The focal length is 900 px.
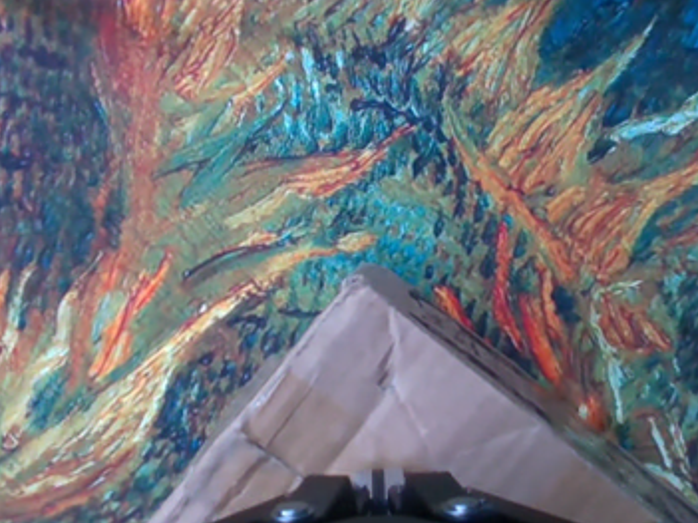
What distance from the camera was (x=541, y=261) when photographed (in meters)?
0.388

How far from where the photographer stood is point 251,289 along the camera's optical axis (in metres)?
0.396

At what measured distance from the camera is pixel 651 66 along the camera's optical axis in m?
0.380

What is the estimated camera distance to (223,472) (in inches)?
9.73

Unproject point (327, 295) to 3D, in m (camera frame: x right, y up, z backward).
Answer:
(-0.010, -0.015, -0.395)

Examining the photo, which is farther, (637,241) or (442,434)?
(637,241)

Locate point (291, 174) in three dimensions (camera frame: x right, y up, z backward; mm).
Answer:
(-25, 38, -392)

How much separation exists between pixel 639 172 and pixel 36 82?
0.264 m

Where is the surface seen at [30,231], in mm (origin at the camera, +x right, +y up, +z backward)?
(-138, 13, -400)

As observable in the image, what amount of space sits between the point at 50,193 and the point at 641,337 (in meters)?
0.265

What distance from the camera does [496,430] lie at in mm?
250

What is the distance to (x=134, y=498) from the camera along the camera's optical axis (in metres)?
0.405

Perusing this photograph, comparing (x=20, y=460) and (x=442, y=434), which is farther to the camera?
(x=20, y=460)

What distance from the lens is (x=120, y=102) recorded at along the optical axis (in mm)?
394

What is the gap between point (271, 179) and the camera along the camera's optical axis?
0.393 m

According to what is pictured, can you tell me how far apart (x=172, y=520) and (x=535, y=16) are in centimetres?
25.5

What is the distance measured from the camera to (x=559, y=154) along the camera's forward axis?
38.5 cm

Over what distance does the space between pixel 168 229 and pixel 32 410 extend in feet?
0.328

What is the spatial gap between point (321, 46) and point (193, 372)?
153 millimetres

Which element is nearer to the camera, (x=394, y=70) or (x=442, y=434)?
(x=442, y=434)

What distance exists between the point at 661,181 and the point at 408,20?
130 millimetres
